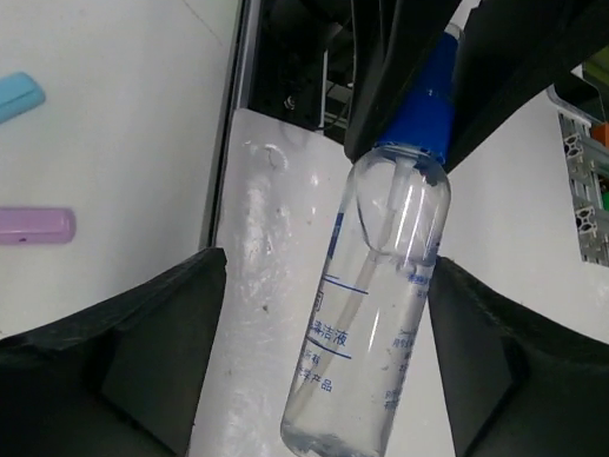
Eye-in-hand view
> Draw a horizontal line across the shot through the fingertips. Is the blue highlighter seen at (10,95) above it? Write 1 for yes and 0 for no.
1
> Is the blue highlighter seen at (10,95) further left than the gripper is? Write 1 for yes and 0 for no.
1
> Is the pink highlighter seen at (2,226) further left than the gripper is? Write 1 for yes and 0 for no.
1
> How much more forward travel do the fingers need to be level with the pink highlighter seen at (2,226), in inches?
3.4
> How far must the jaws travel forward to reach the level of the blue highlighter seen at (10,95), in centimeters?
16.5
